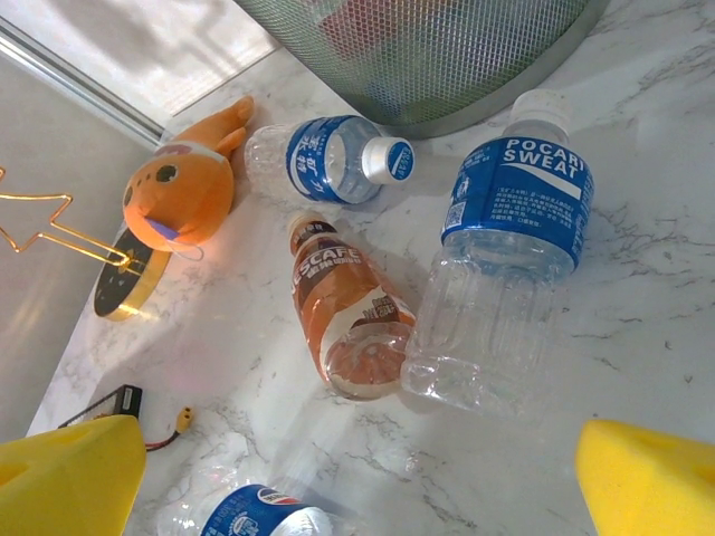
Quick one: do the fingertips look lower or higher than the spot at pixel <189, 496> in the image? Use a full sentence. The fingertips are higher in the image.
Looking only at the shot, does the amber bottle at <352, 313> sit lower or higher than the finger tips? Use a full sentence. In the shot, the amber bottle at <352, 313> appears higher than the finger tips.
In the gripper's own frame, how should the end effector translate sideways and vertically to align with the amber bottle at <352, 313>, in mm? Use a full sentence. In the end effector's frame, pointing the fingers straight at the amber bottle at <352, 313> calls for a shift of 4 millimetres to the left and 36 millimetres down.
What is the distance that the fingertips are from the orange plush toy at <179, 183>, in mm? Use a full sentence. The orange plush toy at <179, 183> is located 382 millimetres from the end effector's fingertips.
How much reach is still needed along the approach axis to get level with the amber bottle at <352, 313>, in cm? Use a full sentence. The approach-axis offset between the TCP and the amber bottle at <352, 313> is 11.6 centimetres.
